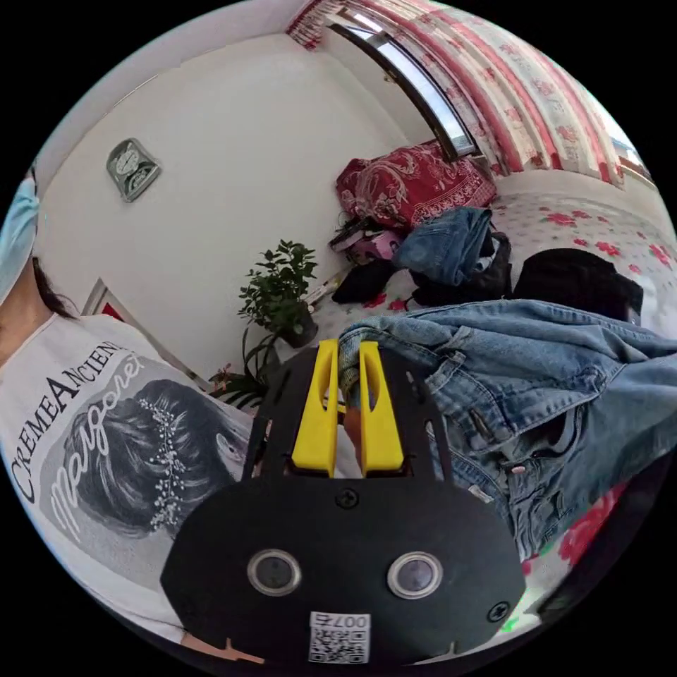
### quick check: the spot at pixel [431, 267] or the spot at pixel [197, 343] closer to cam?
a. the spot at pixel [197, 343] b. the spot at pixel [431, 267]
b

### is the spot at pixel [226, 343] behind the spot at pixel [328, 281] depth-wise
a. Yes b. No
b

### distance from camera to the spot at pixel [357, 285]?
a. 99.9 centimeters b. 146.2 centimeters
a

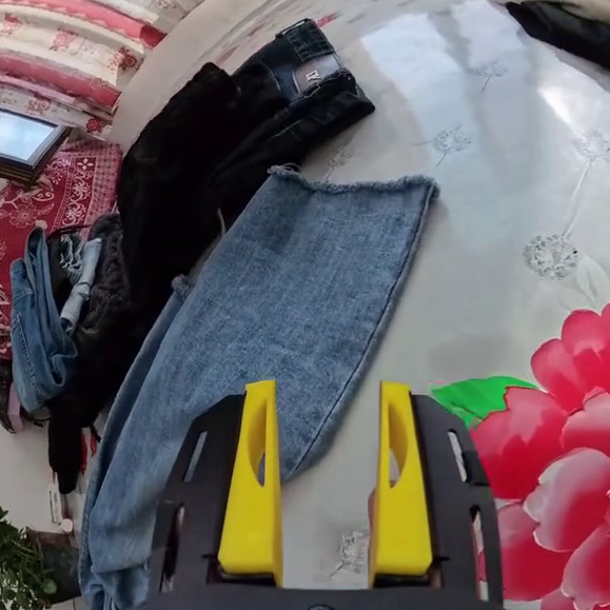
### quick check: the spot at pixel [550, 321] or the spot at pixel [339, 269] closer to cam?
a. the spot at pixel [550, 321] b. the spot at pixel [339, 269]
a

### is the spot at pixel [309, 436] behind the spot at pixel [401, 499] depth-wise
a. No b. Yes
b

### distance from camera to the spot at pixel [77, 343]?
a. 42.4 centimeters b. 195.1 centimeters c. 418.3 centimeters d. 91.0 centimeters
a

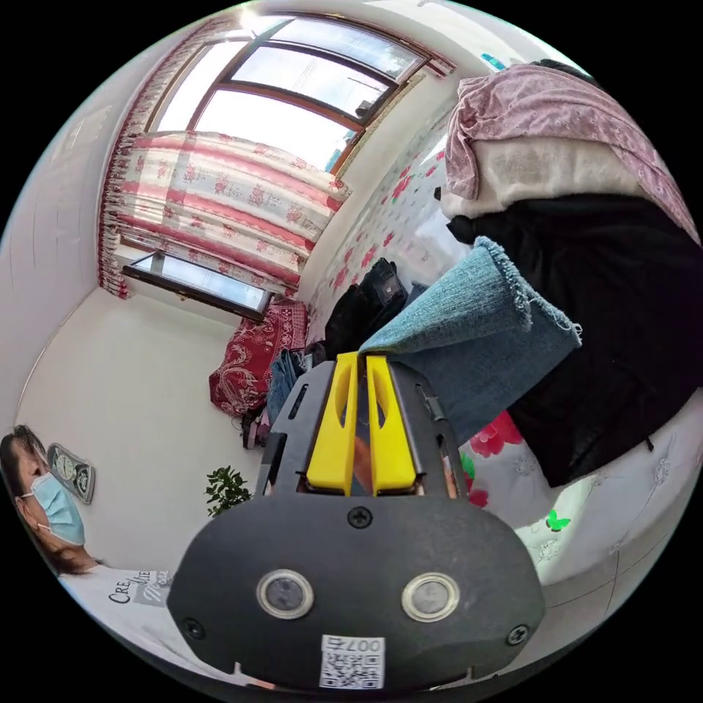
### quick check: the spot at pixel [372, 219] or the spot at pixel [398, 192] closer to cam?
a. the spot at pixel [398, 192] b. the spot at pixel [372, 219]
a

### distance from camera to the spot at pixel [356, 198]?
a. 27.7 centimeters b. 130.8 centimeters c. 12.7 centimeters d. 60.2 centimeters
b

